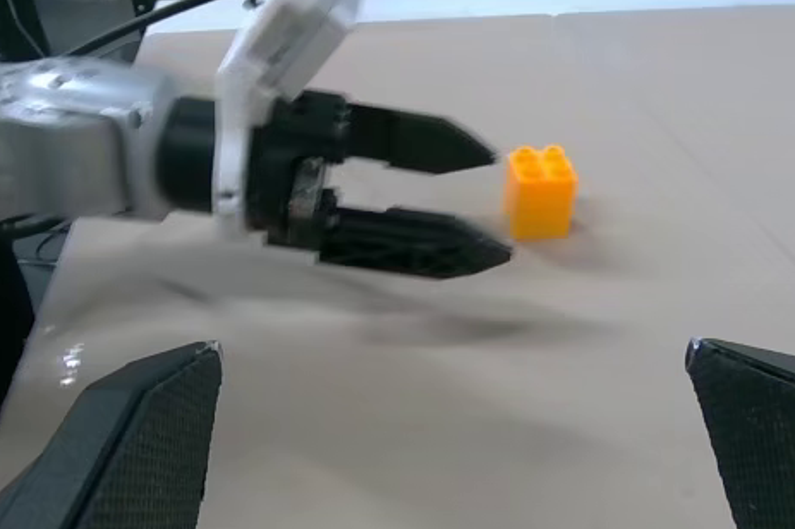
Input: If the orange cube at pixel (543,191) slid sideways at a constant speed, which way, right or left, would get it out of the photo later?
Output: left
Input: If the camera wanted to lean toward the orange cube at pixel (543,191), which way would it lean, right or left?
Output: right
